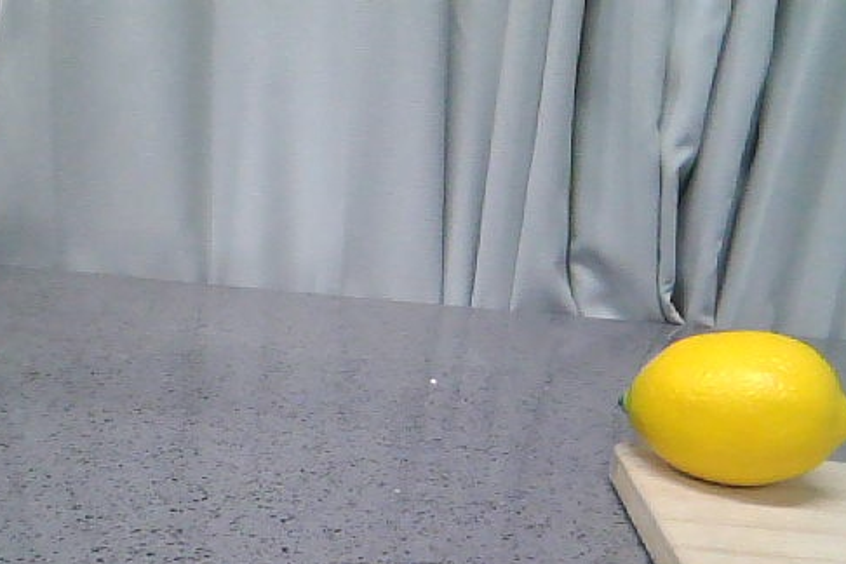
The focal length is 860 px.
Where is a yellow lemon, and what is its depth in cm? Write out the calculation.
Location: (740, 406)
Edge pixels: (739, 331), (739, 486)
Size in the image = 486 - 331 = 155 px
Real size ≈ 6.5 cm
Distance from the camera = focal length × real size / size in the image = 860 × 6.5 / 155 = 36.1 cm
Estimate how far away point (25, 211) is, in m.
0.673
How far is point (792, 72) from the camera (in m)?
0.652
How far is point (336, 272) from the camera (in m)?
0.707
